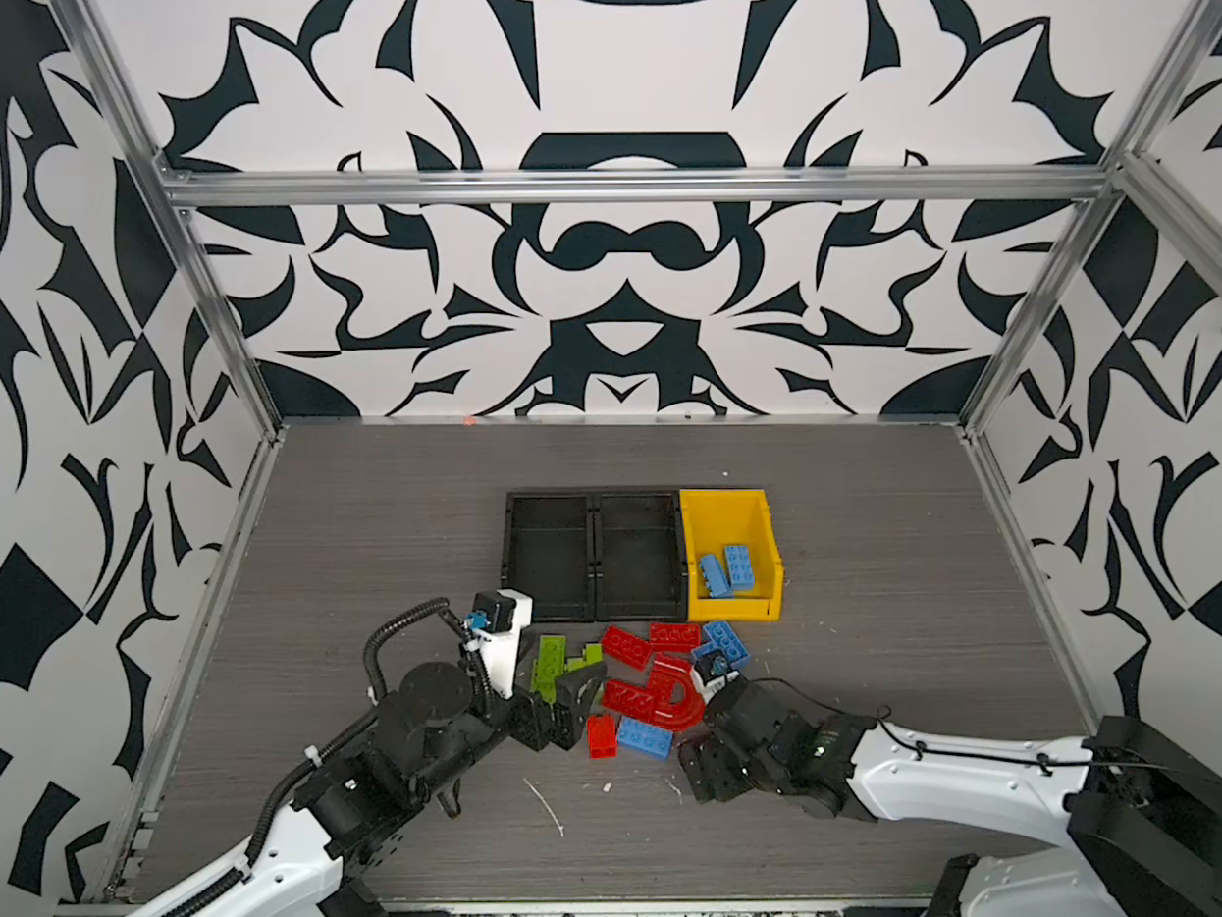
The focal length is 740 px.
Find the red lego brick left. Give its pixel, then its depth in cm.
(618, 644), 95.7 cm
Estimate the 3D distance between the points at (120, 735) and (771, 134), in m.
1.086
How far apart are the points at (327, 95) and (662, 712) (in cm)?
84.2
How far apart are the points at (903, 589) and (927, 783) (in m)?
0.526
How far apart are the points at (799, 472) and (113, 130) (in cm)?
104.1
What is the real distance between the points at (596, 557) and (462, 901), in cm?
42.3
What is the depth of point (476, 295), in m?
1.115
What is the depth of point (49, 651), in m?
0.774
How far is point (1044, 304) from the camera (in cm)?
108.5
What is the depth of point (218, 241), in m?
1.030
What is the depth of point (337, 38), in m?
0.831
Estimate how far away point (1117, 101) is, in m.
0.897
